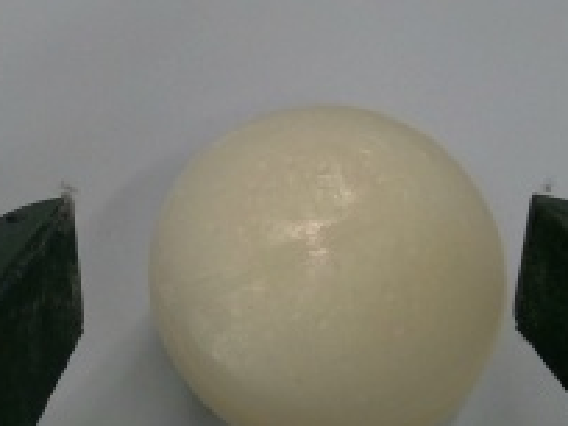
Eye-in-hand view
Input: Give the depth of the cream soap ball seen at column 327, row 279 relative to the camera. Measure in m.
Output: Around 0.105 m.
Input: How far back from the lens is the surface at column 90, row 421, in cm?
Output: 12.5 cm, roughly.
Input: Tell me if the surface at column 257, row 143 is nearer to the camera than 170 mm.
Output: yes
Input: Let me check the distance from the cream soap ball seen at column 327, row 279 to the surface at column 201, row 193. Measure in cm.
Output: About 2.8 cm.
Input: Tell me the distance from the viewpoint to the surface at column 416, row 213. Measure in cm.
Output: Around 11.0 cm.
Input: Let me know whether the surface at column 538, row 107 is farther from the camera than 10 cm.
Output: yes
